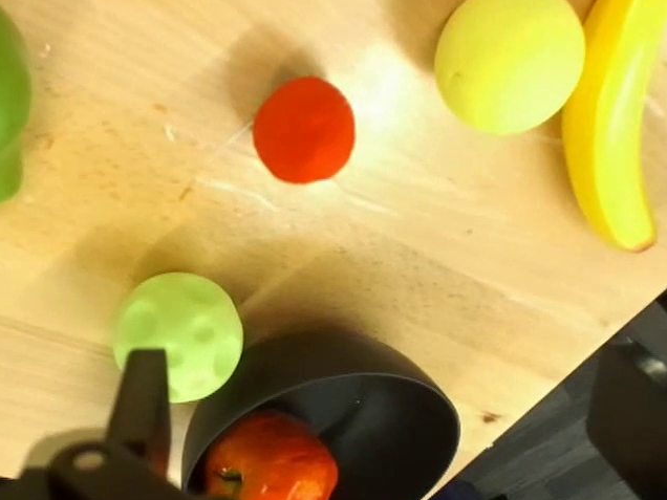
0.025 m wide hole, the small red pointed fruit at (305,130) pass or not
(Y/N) N
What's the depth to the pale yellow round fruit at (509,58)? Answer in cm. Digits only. 31.2
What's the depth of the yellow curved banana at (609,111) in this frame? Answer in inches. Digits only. 14.1
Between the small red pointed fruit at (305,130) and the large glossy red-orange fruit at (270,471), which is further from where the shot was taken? large glossy red-orange fruit
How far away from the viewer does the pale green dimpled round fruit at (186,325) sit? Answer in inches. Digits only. 14.3
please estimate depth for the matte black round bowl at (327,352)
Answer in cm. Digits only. 41.3
